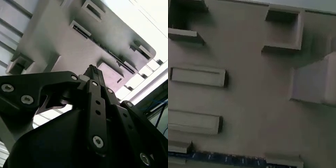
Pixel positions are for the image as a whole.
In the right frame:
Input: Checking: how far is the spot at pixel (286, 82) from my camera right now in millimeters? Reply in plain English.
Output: Roughly 276 millimeters from the viewpoint.
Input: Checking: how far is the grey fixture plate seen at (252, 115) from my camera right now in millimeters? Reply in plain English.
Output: Roughly 274 millimeters from the viewpoint.
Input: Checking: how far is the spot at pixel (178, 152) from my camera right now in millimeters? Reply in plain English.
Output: Roughly 250 millimeters from the viewpoint.
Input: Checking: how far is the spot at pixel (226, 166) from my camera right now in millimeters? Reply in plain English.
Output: Roughly 272 millimeters from the viewpoint.
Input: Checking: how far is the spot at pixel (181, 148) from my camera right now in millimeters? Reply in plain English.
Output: Roughly 247 millimeters from the viewpoint.
